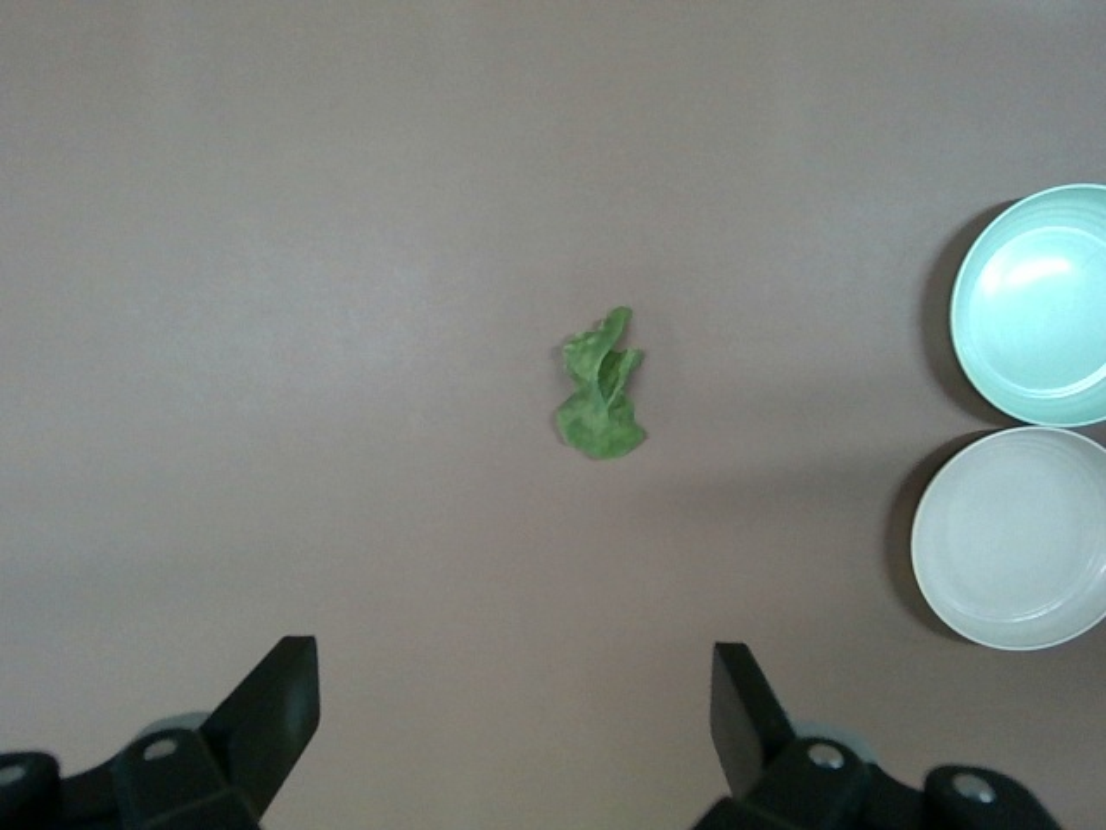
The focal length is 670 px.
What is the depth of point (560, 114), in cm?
55.8
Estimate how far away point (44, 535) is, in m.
0.601
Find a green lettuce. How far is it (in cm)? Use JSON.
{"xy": [597, 424], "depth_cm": 55.1}
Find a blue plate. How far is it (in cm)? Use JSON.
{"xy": [1030, 280], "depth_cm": 56.4}
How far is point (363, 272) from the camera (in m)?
0.574
